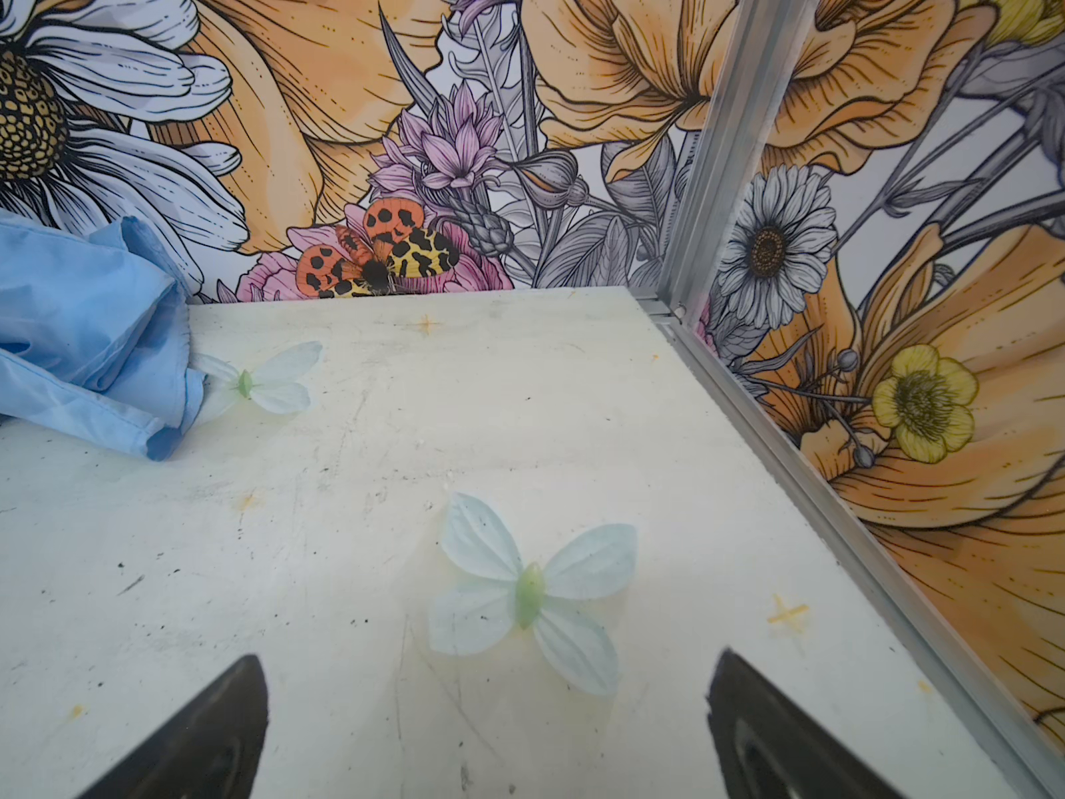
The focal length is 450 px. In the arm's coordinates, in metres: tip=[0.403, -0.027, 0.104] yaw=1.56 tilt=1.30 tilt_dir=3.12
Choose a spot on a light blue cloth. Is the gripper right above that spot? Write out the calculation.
Light blue cloth: pixel (28, 320)
Where the gripper would land: (476, 791)
Offset right in the picture ≈ -0.307 m
Offset up in the picture ≈ 0.235 m
Picture right, in the arm's axes = (cos(yaw), sin(yaw)) = (cos(1.56), sin(1.56)) = (0.011, 1.000)
Picture up, in the arm's axes = (-sin(yaw), cos(yaw)) = (-1.000, 0.011)
Move = offset right × picture right + offset up × picture up = -0.307 × (0.011, 1.000) + 0.235 × (-1.000, 0.011) = (-0.238, -0.304) m
Target = tip + move = (0.403, -0.027) + (-0.238, -0.304) = (0.165, -0.331) m
Length of the move = √((-0.238)² + (-0.304)²) = 0.386 m
Lined up (within 0.02 m)? 0.386 ≥ 0.02, so no
